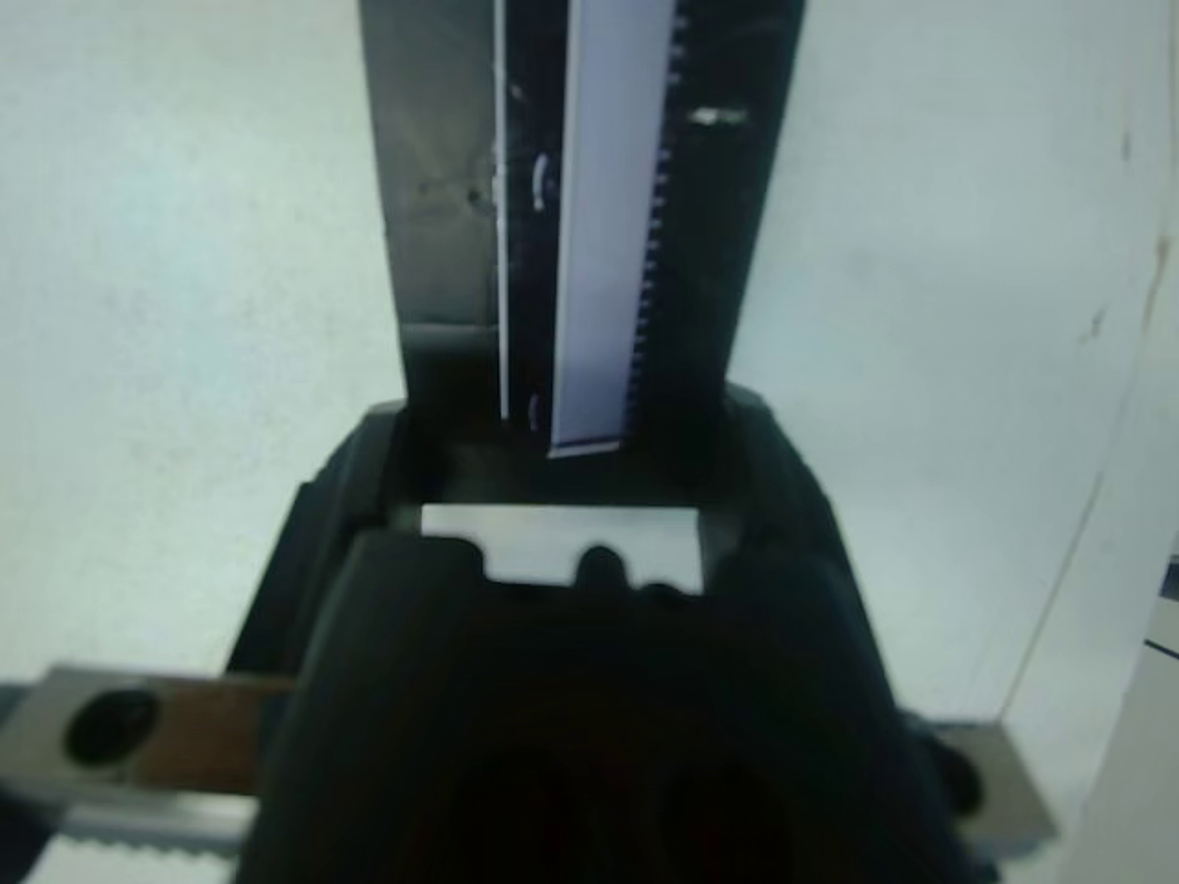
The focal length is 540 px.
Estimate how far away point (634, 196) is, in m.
0.079
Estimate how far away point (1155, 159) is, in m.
0.148
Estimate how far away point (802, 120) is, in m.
0.125
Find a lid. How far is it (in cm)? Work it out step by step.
Pixel: (579, 203)
Edges: (385, 227), (758, 227)
Span in pixels = 758 - 385 = 373 px
Actual span ~ 5.5 cm
Depth = focal length * actual span / span in pixels = 540 * 5.5 / 373 = 8.0 cm
